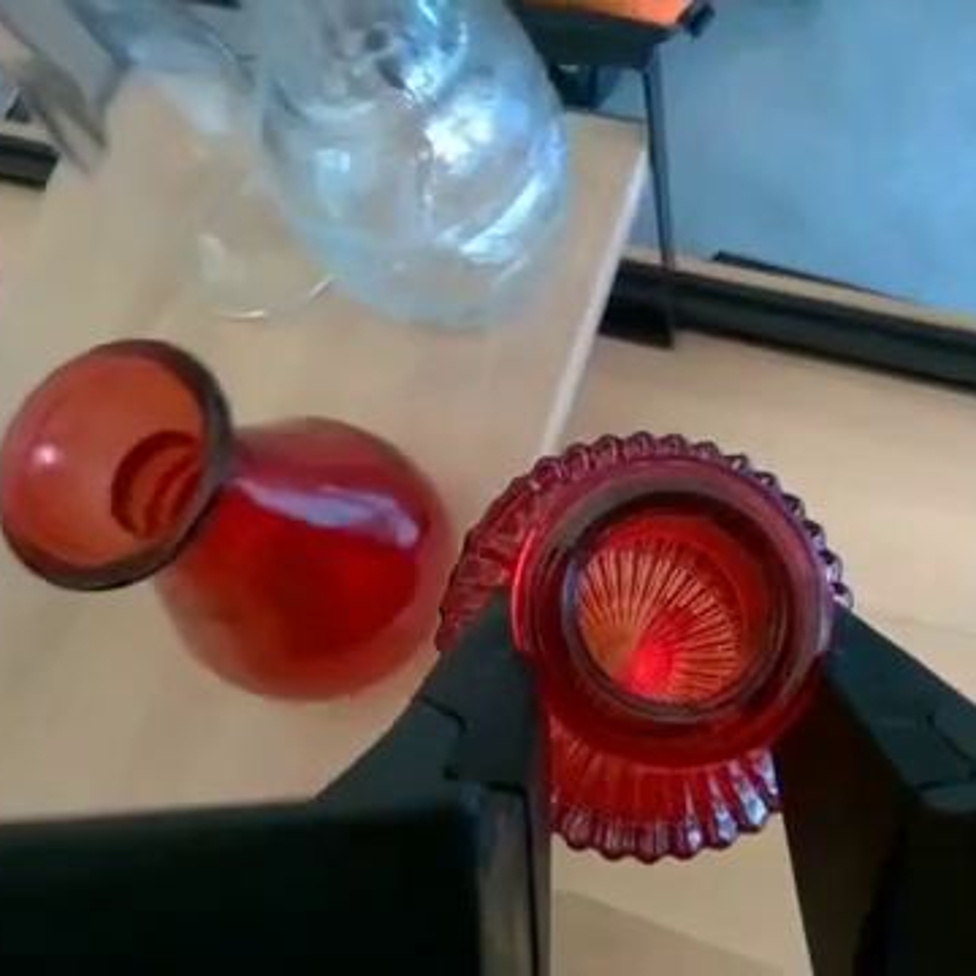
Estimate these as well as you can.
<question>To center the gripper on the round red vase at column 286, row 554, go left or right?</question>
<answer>left</answer>
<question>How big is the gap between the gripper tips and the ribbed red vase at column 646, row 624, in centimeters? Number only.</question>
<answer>1.7</answer>
